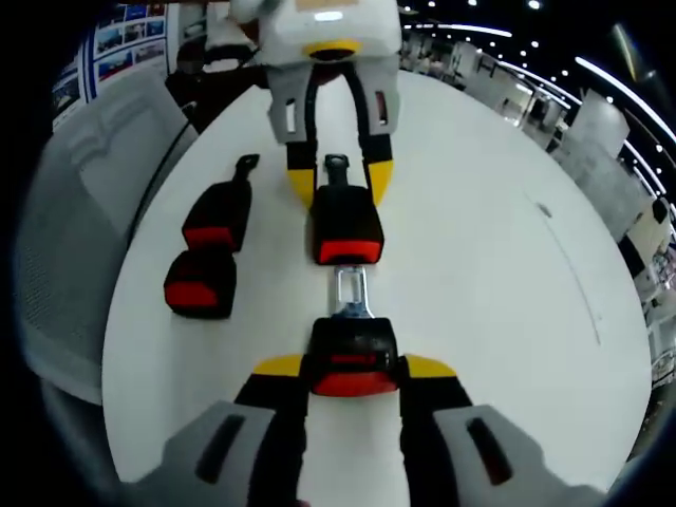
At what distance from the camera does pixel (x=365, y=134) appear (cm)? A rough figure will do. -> Its depth is about 14 cm.
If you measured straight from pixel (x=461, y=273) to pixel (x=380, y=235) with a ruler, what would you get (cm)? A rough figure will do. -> Best guess: 9 cm.
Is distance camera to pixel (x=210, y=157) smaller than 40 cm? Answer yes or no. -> Yes.
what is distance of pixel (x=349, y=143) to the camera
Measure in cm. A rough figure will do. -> That's 29 cm.
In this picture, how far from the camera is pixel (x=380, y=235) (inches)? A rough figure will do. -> Maybe 6 in.
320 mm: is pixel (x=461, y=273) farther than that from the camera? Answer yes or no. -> No.
